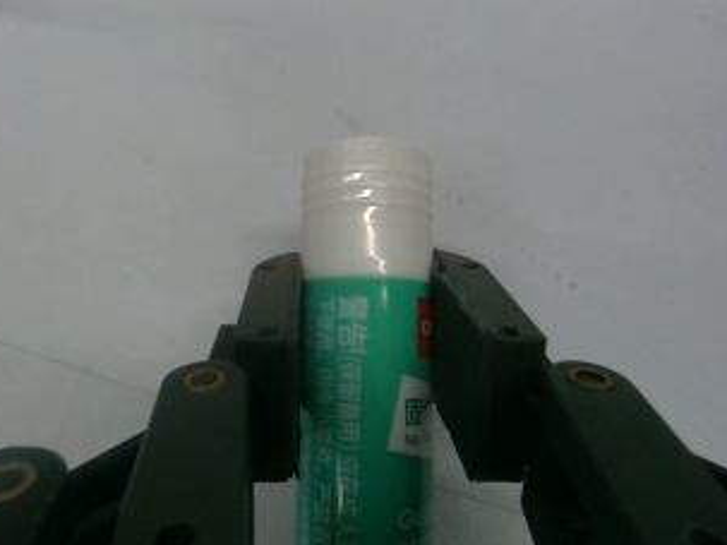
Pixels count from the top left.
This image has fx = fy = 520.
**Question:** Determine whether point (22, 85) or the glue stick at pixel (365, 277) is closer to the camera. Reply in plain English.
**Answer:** Pretty sure it's the glue stick at pixel (365, 277).

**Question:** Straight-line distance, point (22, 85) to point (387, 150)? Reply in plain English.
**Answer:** Best guess: 12.8 centimetres.

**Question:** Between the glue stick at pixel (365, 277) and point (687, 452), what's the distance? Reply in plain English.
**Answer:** That's roughly 4.9 centimetres.

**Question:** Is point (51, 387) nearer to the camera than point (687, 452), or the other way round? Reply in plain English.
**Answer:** Point (687, 452) is closer.

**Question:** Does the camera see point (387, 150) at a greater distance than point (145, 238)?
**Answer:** no

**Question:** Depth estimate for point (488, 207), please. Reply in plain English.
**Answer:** Point (488, 207) sits about 13.9 centimetres away.

